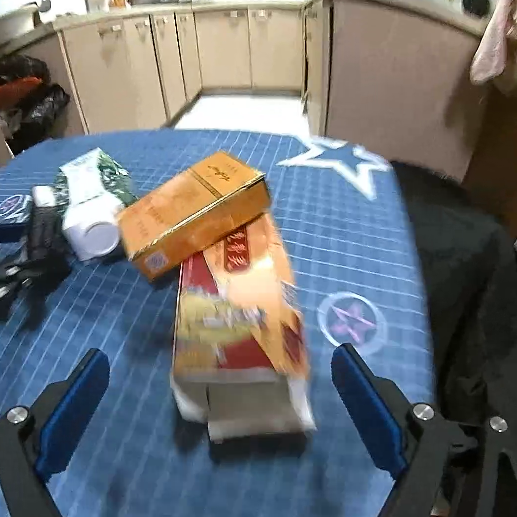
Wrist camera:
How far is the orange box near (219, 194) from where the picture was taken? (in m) Approximately 0.161 m
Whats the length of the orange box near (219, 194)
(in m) Approximately 0.086 m
